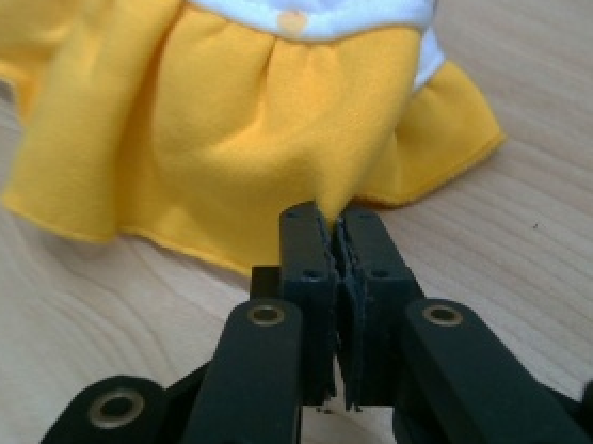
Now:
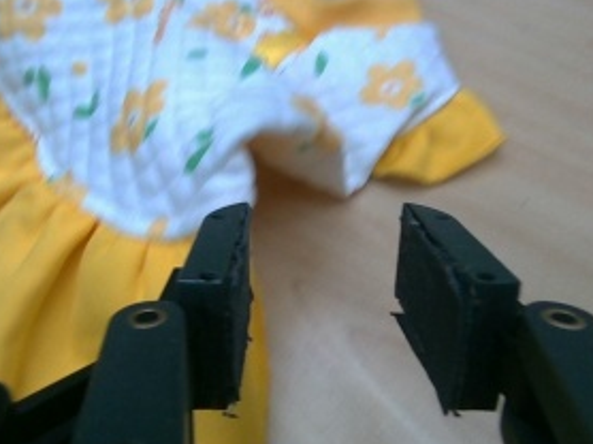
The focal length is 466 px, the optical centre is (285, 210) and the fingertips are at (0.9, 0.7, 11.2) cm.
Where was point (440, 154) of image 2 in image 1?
[414, 160]
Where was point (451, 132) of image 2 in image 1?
[428, 126]
